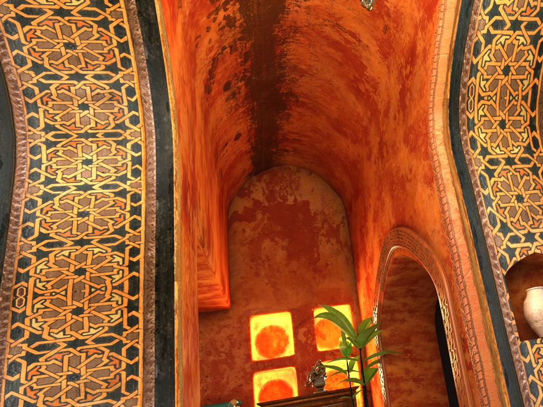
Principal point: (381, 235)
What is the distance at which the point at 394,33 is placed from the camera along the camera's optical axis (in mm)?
4564

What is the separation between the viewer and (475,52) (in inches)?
145

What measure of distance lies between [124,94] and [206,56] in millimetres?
1637

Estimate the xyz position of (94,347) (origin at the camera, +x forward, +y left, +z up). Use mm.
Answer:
(2729, 1718, -674)

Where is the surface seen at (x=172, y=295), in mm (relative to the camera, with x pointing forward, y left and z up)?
(2923, 1342, -389)

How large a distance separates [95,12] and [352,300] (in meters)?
5.56

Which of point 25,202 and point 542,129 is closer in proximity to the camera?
point 25,202

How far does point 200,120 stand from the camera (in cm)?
464

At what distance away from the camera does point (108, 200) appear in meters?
3.04

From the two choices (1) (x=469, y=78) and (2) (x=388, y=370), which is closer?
(1) (x=469, y=78)

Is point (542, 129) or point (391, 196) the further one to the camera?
point (391, 196)

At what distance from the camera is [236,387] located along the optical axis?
682 cm

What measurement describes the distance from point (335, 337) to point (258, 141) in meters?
3.67

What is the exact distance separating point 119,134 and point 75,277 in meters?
1.04

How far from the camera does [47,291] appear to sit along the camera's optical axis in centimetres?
278

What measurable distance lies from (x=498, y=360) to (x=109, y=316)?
2610 mm

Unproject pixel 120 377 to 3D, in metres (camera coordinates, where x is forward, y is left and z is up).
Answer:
(2.71, 1.55, -0.85)

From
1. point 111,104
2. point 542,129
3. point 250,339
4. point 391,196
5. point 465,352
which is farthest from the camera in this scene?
point 250,339

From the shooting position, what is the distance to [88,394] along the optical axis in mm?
2642

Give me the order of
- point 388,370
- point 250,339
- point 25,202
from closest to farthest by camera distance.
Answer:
point 25,202 → point 388,370 → point 250,339

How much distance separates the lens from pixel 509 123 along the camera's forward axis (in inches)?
156

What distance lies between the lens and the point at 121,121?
10.4 feet

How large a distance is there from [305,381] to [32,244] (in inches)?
192
